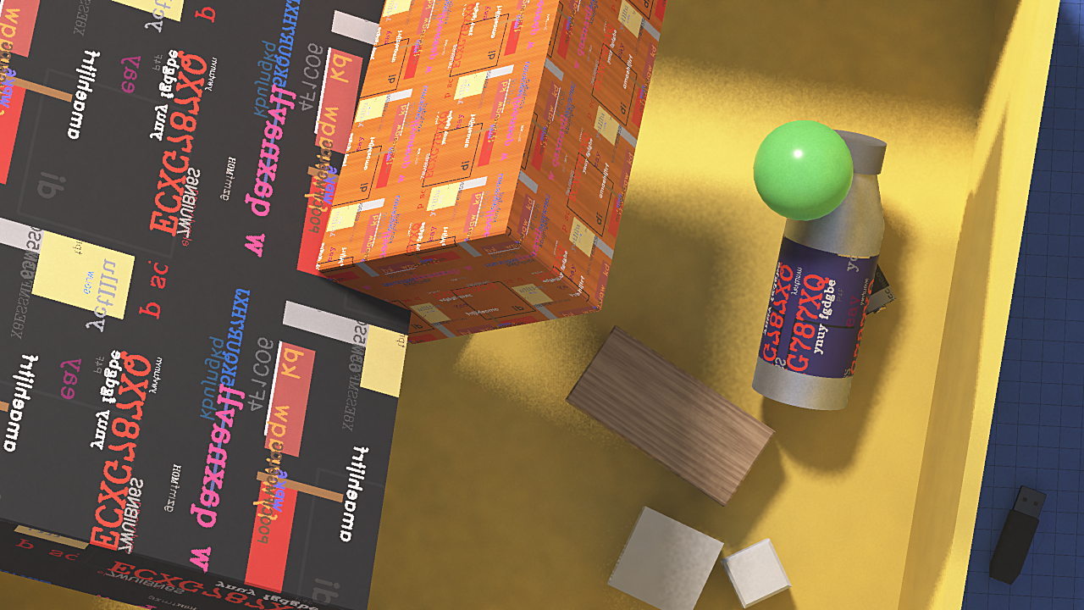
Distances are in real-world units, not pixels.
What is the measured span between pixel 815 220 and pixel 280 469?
0.300 m

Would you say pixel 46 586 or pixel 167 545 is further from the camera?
pixel 46 586

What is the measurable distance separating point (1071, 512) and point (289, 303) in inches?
16.15

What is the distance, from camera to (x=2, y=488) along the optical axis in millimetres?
1257

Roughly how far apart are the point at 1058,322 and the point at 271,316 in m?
0.406

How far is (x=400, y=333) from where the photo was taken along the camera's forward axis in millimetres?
1349

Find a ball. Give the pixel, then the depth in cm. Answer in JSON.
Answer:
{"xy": [803, 170], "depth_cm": 144.4}

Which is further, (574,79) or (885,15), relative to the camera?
(885,15)

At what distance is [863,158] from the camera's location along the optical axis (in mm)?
1479

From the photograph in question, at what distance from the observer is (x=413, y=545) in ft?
5.039

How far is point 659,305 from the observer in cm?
154.2

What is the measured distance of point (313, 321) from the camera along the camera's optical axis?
133.5cm

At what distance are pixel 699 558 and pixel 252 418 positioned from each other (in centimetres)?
27.1

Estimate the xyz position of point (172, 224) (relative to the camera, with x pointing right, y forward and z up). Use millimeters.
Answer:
(-145, 1327, 32)

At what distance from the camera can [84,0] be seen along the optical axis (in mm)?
1349

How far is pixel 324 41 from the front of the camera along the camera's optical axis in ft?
4.550

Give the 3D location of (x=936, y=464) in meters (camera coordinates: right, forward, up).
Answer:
(0.173, 1.477, -0.070)
